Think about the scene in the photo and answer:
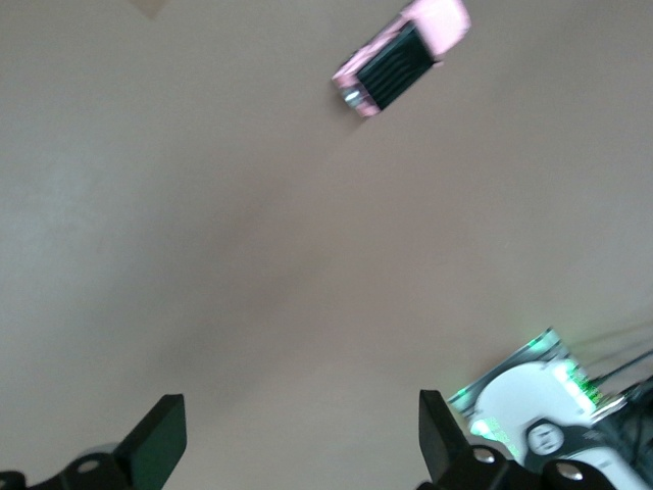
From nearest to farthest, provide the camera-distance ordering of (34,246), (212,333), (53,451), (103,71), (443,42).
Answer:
1. (103,71)
2. (443,42)
3. (34,246)
4. (212,333)
5. (53,451)

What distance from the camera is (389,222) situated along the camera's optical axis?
456mm

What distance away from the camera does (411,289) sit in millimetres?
505

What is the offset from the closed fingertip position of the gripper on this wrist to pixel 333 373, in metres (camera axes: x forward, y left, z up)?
(0.380, -0.015, -0.108)

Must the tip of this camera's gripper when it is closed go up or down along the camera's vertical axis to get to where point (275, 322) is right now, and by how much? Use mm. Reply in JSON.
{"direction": "down", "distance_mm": 28}

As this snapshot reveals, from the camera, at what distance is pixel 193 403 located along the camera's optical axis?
522mm

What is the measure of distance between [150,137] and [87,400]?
0.346 m

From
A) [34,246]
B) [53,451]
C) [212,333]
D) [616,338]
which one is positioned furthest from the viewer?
[616,338]

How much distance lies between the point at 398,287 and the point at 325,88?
252 millimetres

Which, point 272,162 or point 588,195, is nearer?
point 272,162

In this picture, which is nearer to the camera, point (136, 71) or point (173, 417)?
point (173, 417)

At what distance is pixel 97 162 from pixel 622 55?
546 mm

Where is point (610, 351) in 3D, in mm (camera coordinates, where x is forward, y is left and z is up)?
(634, -455, -166)

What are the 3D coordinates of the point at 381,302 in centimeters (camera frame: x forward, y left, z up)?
(50.5, -6.6, -6.8)

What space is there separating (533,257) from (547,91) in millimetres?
208

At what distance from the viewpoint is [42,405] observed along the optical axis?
482 millimetres

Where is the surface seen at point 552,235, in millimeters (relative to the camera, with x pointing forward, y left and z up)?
(507, -287, 18)

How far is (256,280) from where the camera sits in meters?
0.459

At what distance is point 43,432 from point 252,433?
0.868 ft

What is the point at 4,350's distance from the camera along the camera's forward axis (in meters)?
0.441

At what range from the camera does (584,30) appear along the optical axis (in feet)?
1.300

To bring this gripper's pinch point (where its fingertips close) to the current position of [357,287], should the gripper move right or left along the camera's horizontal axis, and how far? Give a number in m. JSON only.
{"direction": "right", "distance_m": 0.045}

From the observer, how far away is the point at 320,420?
582 mm

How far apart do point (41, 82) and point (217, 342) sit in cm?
31.8

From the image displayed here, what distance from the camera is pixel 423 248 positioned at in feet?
1.577

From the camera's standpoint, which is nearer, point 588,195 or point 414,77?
point 414,77

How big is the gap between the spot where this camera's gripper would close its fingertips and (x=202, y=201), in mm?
292
